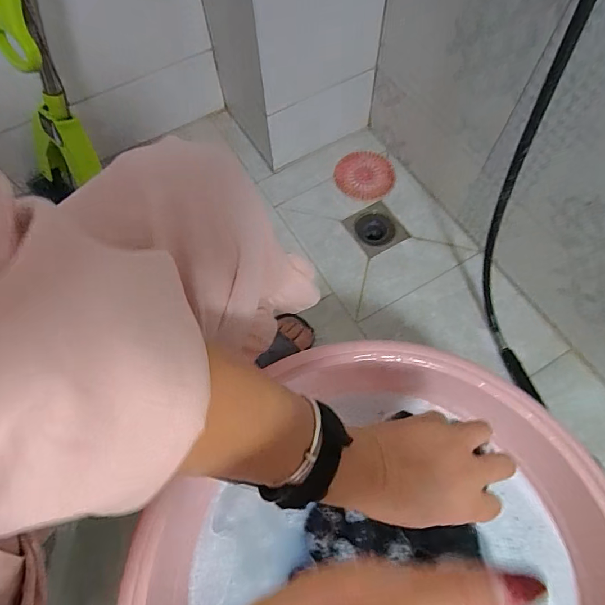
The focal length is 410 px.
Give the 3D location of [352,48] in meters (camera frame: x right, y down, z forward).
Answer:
(0.097, -0.492, 0.795)

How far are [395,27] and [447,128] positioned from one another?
0.20 meters

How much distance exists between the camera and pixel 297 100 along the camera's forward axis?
787 mm

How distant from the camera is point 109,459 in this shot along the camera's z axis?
15.3cm

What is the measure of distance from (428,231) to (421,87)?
0.857 ft

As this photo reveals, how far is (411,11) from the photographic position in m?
0.68

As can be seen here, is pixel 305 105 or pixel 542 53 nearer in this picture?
pixel 542 53

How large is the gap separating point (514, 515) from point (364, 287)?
1.432 feet

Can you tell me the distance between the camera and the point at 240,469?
251 millimetres

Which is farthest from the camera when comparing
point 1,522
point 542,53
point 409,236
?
point 409,236

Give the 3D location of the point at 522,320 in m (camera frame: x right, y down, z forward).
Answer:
(0.399, 0.033, 0.744)

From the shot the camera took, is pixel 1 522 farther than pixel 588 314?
No

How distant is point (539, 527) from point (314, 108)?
762 millimetres

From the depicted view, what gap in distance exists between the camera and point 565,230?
61.9 centimetres

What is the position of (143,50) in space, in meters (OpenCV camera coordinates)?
(-0.345, -0.546, 0.887)

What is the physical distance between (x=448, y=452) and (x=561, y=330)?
1.871 ft

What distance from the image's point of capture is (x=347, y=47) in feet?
2.63

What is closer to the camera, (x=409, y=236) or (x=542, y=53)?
(x=542, y=53)

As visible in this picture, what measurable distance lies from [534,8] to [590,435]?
0.62 m

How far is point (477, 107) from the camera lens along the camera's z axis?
0.66 metres

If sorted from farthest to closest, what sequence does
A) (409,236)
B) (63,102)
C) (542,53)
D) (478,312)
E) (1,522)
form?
(409,236)
(478,312)
(63,102)
(542,53)
(1,522)

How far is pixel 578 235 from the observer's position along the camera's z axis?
0.60 metres

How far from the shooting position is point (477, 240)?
0.79 m
